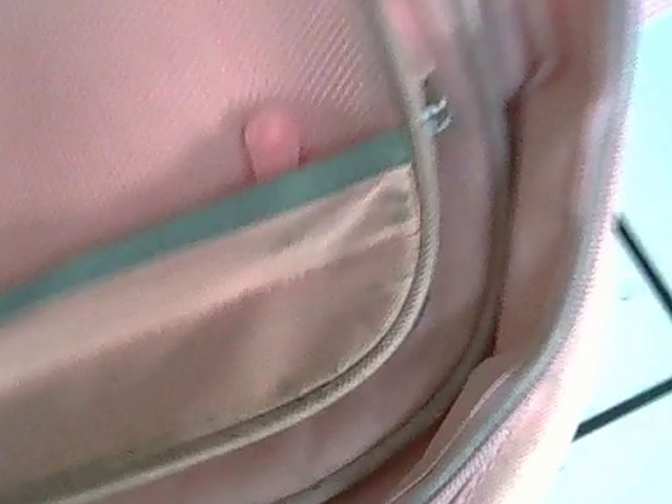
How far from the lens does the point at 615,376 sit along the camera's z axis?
21.5 cm

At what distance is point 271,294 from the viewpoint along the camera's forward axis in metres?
0.17

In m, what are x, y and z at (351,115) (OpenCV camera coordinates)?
(0.003, -0.033, 0.173)

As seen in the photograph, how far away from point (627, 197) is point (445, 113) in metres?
0.08

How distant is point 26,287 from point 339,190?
8.6 cm

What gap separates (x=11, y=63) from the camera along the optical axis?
0.604 ft

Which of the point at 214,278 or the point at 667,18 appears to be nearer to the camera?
the point at 214,278

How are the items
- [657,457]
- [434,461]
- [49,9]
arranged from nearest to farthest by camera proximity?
[434,461] < [49,9] < [657,457]

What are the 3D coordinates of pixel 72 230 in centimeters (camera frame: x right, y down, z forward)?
(-6.9, -0.6, 17.6)

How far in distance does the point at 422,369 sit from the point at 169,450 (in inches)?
2.63

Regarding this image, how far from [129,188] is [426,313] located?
0.08 metres

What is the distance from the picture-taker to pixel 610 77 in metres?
0.18

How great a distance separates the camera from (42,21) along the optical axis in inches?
7.23

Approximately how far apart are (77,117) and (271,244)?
6.5cm

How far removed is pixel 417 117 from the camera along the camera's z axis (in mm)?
170

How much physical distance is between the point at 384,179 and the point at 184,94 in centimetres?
5.8

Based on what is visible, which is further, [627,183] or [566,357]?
[627,183]

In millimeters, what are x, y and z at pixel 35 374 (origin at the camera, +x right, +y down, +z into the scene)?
(-78, 32, 169)

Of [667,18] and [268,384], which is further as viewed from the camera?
[667,18]

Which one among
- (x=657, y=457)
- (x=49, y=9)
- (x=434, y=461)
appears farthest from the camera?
(x=657, y=457)

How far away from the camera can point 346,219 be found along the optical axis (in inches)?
6.43

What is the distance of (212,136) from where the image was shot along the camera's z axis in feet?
0.58

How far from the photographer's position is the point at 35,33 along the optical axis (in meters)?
0.18
